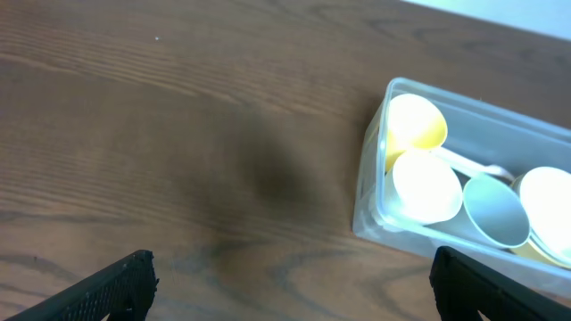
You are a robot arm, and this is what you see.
(1) What's the spacing between the jaw tips and the container at 496,136? I need it in mm. Digits only.
Solution: 407
